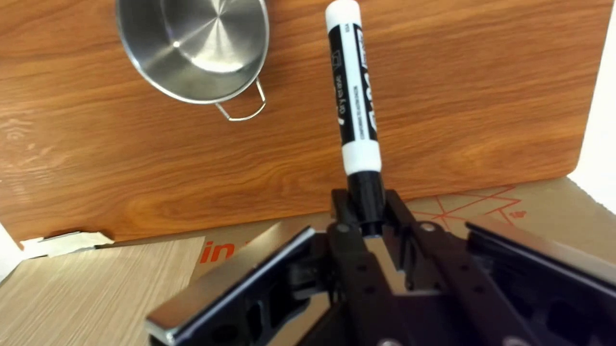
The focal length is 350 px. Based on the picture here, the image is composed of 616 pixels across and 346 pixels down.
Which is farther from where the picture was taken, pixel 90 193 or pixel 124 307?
pixel 90 193

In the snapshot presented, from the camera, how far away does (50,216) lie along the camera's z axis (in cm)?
38.6

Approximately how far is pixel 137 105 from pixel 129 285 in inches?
7.04

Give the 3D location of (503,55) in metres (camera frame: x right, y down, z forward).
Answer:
(0.165, -0.101, 0.299)

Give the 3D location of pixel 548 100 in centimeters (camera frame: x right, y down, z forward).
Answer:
(21.7, -6.6, 31.9)

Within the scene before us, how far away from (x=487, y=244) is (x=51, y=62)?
1.167ft

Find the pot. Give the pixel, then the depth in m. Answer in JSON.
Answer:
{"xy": [202, 83], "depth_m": 0.271}

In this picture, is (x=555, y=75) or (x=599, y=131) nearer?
(x=555, y=75)

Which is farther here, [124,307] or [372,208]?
[124,307]

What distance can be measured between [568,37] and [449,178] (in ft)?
0.501

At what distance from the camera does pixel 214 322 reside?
0.084 meters

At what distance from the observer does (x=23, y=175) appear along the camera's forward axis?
360 millimetres

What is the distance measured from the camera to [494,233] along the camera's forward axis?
119 mm

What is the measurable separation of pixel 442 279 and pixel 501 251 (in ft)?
0.093

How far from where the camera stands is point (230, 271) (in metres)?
0.101

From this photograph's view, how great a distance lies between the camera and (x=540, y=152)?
0.345 m

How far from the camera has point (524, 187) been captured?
36.3 cm

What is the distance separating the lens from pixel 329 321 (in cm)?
9.0

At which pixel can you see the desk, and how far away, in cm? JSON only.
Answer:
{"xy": [457, 96], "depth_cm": 31.7}
